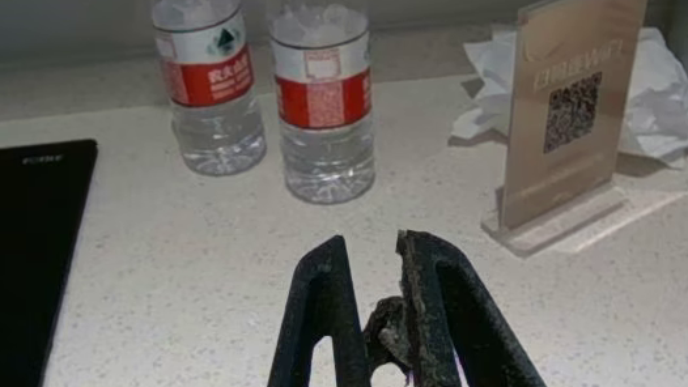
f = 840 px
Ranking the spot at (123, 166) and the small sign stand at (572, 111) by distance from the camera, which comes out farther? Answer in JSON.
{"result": "spot at (123, 166)"}

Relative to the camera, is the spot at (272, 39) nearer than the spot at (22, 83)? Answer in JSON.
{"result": true}

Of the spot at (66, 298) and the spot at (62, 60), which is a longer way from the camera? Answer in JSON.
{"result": "spot at (62, 60)"}

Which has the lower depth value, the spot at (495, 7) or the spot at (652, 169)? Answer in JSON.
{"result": "spot at (652, 169)"}

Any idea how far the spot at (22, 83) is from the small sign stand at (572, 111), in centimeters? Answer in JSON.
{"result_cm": 45.0}

